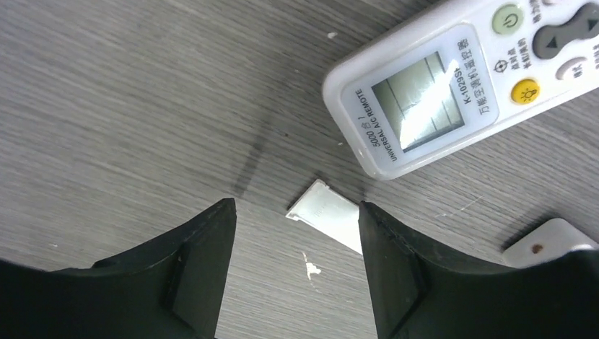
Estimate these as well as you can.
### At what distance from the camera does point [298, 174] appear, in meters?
Roughly 0.148 meters.

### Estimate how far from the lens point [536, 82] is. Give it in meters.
Around 0.099 meters.

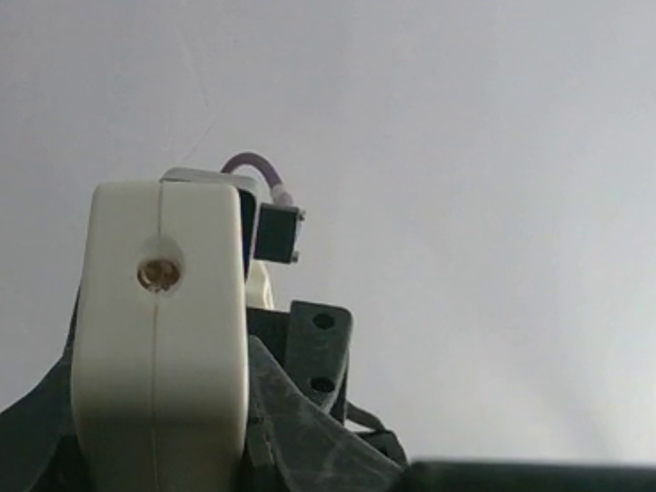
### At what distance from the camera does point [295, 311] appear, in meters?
Roughly 0.274 meters.

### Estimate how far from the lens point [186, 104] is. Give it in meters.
Around 0.732 meters.

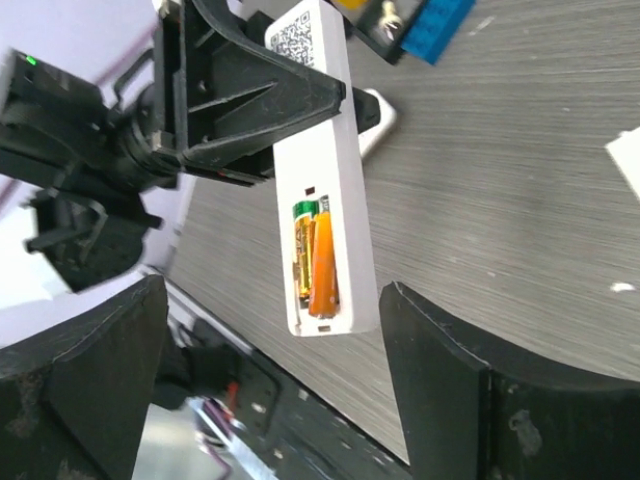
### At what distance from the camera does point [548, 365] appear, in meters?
Roughly 0.085 meters.

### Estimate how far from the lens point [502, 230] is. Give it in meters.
Around 0.359 meters.

